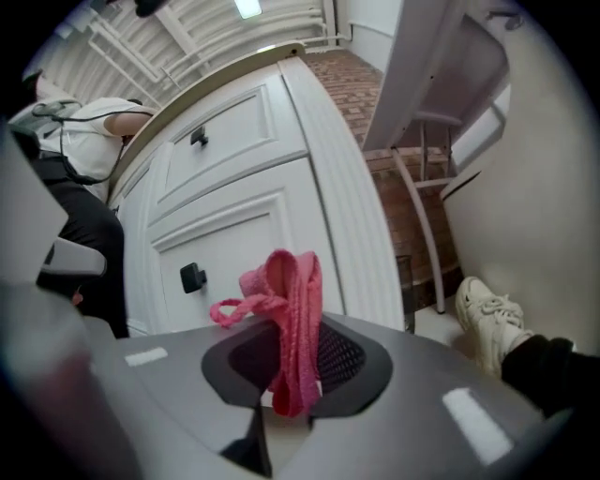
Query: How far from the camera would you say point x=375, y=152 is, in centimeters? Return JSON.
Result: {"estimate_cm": 61.6}
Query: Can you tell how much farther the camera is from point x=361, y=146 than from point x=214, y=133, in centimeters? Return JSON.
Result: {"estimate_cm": 46.1}
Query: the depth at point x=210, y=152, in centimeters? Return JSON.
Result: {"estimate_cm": 16.9}
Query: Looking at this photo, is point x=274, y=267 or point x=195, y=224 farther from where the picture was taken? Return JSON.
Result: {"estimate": "point x=195, y=224"}
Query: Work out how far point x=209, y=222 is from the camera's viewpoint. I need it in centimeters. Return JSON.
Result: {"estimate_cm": 14.6}
